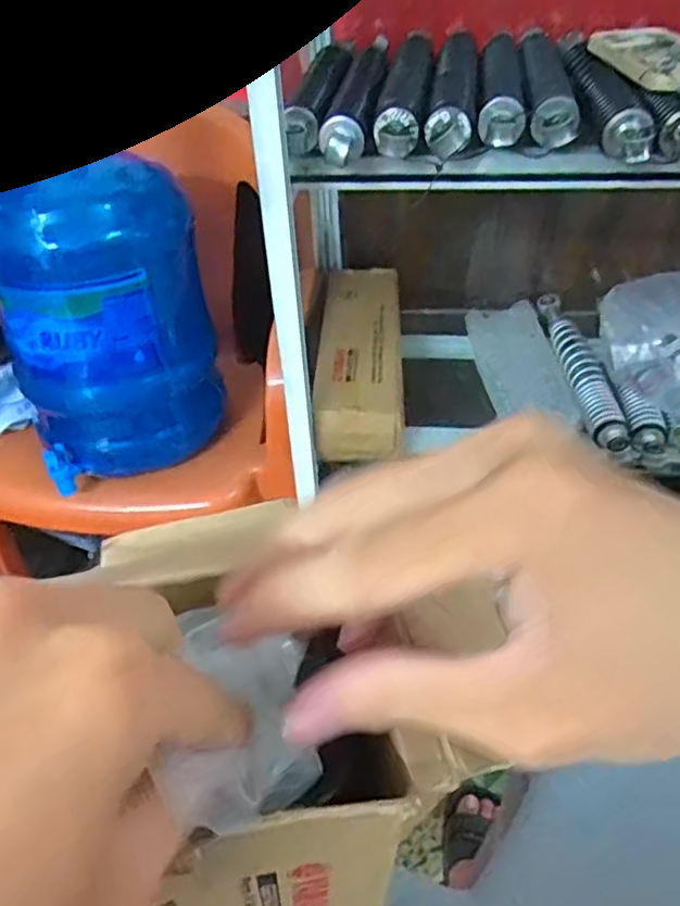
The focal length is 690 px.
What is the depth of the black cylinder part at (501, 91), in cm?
68.9
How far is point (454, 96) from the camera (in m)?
0.69
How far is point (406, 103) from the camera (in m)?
0.68
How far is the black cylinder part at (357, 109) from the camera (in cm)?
69.5
